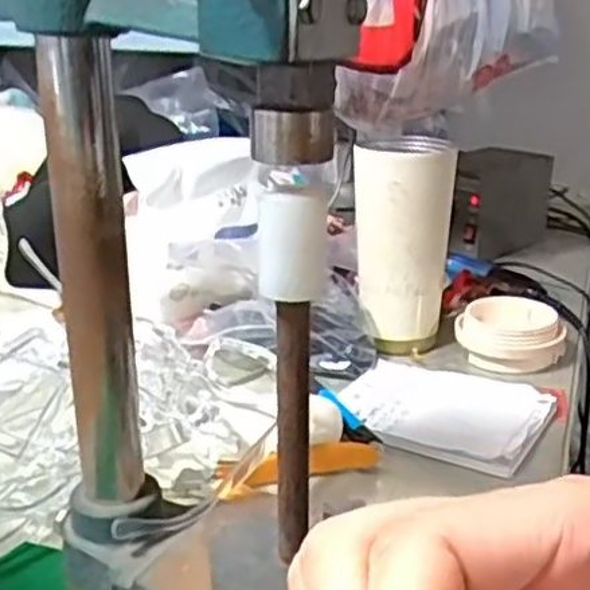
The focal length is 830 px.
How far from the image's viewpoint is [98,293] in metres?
0.37

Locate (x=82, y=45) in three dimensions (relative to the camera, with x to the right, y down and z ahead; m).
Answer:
(-0.080, -0.095, 0.330)

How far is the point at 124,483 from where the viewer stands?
410 mm

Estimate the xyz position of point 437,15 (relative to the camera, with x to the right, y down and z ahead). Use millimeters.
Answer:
(118, -230, 693)

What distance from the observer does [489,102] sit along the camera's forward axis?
1154mm

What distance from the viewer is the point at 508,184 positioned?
3.330 feet

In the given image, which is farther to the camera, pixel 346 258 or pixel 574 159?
pixel 574 159

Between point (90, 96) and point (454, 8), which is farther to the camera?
point (454, 8)

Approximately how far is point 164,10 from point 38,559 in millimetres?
286

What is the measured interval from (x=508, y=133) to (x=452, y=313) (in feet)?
2.03

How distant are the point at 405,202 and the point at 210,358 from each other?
0.21 meters

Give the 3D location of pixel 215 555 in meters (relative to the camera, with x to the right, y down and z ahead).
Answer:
(-0.035, 0.117, 0.370)

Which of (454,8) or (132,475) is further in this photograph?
(454,8)

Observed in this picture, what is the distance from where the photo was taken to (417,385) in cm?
61.2

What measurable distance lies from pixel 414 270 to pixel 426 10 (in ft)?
0.70

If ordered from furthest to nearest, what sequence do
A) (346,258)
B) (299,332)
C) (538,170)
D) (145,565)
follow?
1. (538,170)
2. (346,258)
3. (145,565)
4. (299,332)

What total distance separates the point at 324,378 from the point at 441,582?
500 millimetres

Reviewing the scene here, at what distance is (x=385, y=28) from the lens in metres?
0.69

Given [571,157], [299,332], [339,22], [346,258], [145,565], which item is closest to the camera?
[339,22]

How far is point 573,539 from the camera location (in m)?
0.15

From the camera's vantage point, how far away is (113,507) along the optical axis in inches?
15.52

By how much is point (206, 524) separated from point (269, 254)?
159 millimetres

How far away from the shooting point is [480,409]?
56.9 centimetres
